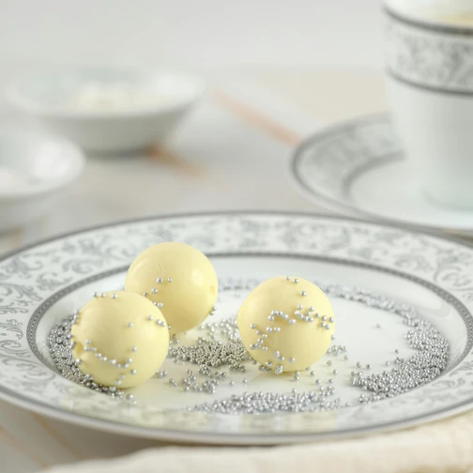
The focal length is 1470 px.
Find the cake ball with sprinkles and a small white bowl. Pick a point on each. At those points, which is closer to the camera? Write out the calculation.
Cake ball with sprinkles: pixel (286, 324), depth ≈ 42.4 cm
Small white bowl: pixel (108, 105), depth ≈ 62.1 cm
Comparison: 42.4 < 62.1
Closer: cake ball with sprinkles
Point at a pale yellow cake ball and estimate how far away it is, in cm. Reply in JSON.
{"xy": [119, 339], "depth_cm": 41.3}
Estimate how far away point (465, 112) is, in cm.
53.7
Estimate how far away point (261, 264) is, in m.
0.492
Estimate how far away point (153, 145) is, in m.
0.631
